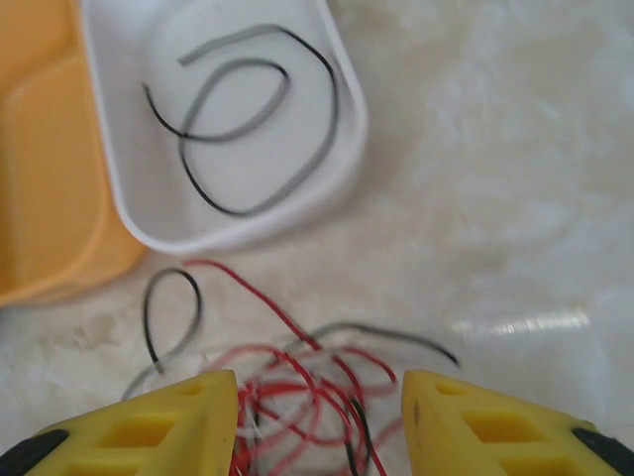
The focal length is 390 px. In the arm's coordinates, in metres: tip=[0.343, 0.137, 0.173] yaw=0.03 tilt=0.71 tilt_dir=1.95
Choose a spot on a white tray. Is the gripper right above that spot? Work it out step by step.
White tray: at (137, 39)
Going straight down, the gripper lands at: (390, 349)
Offset right in the picture ≈ -0.193 m
Offset up in the picture ≈ 0.247 m
Picture right, in the arm's axes = (cos(yaw), sin(yaw)) = (cos(0.03), sin(0.03)) = (1.000, 0.030)
Picture up, in the arm's axes = (-sin(yaw), cos(yaw)) = (-0.030, 1.000)
Move = offset right × picture right + offset up × picture up = -0.193 × (1.000, 0.030) + 0.247 × (-0.030, 1.000) = (-0.200, 0.241) m
New position = tip + move = (0.343, 0.137) + (-0.200, 0.241) = (0.143, 0.378) m
Length of the move = √((-0.200)² + 0.241²) = 0.313 m
Lined up (within 0.02 m)? 0.313 ≥ 0.02, so no
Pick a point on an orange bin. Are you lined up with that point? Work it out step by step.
Orange bin: at (64, 240)
Going straight down, the gripper lands at: (390, 349)
Offset right in the picture ≈ -0.266 m
Offset up in the picture ≈ 0.086 m
Picture right, in the arm's axes = (cos(yaw), sin(yaw)) = (cos(0.03), sin(0.03)) = (1.000, 0.030)
Picture up, in the arm's axes = (-sin(yaw), cos(yaw)) = (-0.030, 1.000)
Move = offset right × picture right + offset up × picture up = -0.266 × (1.000, 0.030) + 0.086 × (-0.030, 1.000) = (-0.269, 0.078) m
New position = tip + move = (0.343, 0.137) + (-0.269, 0.078) = (0.074, 0.215) m
Length of the move = √((-0.269)² + 0.078²) = 0.280 m
Lined up (within 0.02 m)? 0.280 ≥ 0.02, so no
